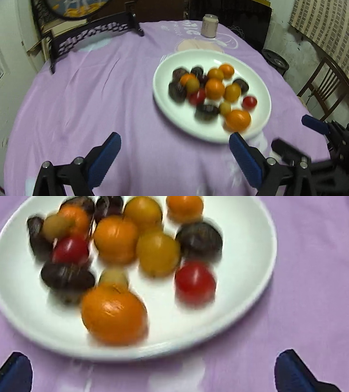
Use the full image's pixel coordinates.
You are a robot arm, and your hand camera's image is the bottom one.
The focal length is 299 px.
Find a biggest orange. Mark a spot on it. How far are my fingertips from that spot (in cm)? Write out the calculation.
Where the fingertips would meet: pixel (158, 352), depth ≈ 12.9 cm
Biggest orange: pixel (115, 316), depth ≈ 18.4 cm
Ahead = object depth − fingertip depth = 18.4 − 12.9 = 5.5 cm
Right of the fingertips ≈ -2.7 cm
Down from the fingertips ≈ -0.8 cm
Straight-line distance = √(ahead² + right² + down²) = √(5.5² + (-2.7)² + (-0.8)²) = 6.2 cm
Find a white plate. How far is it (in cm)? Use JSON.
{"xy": [237, 264], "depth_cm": 24.6}
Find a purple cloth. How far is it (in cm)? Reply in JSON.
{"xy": [329, 269], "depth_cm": 24.3}
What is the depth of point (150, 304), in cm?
23.4
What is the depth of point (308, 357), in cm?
19.2
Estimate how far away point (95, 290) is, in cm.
19.4
